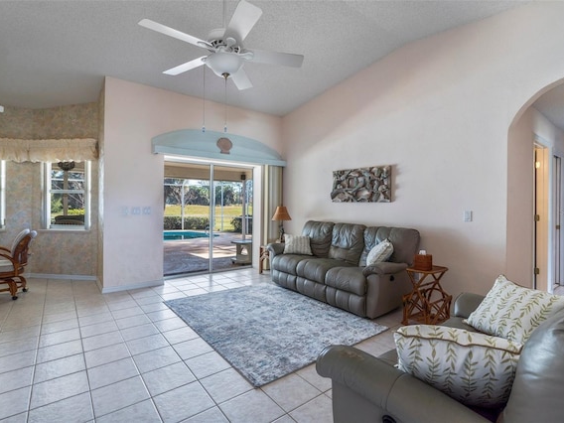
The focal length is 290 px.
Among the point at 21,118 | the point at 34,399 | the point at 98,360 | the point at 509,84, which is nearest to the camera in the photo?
the point at 34,399

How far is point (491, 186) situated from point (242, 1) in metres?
3.17

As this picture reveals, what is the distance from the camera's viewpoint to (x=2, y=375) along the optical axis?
2.23 metres

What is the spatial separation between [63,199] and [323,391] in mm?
5554

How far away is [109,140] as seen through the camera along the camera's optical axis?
4279 mm

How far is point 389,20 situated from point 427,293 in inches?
133

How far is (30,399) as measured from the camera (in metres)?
1.97

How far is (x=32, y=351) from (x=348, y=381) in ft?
9.50

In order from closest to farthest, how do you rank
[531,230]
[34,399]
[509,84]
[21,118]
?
1. [34,399]
2. [509,84]
3. [531,230]
4. [21,118]

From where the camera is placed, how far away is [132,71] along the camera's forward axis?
417 centimetres

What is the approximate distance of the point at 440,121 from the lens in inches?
148

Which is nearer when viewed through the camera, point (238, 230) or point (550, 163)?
point (550, 163)

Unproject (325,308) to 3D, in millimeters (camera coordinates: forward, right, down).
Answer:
(3759, 544, 1231)

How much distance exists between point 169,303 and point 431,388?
3523 mm

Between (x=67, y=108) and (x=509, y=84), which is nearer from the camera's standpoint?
(x=509, y=84)

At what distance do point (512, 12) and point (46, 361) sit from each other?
5.62 m

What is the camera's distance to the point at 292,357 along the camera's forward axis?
2.56m

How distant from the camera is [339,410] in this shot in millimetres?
1378

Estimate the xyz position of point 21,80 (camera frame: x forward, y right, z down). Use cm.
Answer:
(416, -375, -187)

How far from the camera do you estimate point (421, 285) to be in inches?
132

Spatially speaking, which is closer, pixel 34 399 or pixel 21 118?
pixel 34 399

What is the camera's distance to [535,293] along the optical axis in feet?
5.91

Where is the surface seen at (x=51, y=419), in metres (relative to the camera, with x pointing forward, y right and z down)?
(1.80, -1.43, 1.29)
